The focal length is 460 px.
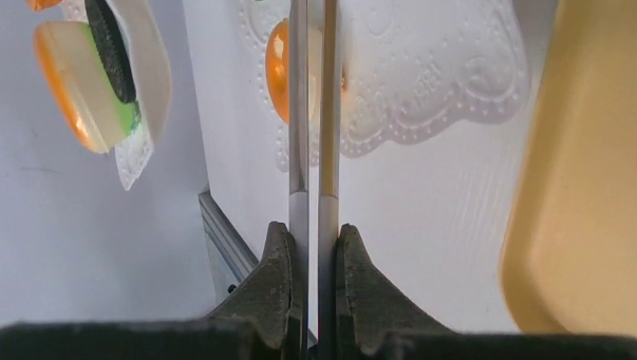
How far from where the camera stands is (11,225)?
640mm

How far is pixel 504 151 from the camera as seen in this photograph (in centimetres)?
19.5

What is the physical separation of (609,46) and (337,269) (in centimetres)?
11.7

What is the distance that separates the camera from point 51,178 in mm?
641

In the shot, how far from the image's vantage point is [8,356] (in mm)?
33

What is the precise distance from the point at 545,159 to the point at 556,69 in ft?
0.12

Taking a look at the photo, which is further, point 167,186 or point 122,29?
point 167,186

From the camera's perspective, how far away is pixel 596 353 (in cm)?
3.3

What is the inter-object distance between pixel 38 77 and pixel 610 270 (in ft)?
2.10

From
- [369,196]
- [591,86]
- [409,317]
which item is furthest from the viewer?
[369,196]

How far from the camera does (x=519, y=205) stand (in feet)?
0.62

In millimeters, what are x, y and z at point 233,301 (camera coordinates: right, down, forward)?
(-16, 23, 86)

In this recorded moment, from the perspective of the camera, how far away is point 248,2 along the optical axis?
1.150 feet

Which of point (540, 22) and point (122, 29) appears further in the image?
point (540, 22)

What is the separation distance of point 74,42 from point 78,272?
62.0 cm

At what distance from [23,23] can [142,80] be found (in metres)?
0.54

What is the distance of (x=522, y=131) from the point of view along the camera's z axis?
18.3cm

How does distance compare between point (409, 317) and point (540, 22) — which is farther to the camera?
point (540, 22)

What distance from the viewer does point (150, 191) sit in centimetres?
73.1

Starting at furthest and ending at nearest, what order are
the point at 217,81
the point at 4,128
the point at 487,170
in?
the point at 4,128 → the point at 217,81 → the point at 487,170

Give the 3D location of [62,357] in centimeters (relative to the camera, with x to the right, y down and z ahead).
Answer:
(-1.8, 1.3, 3.3)

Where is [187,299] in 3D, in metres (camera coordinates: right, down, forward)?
(-0.249, 0.228, 0.873)

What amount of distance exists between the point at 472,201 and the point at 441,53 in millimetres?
73
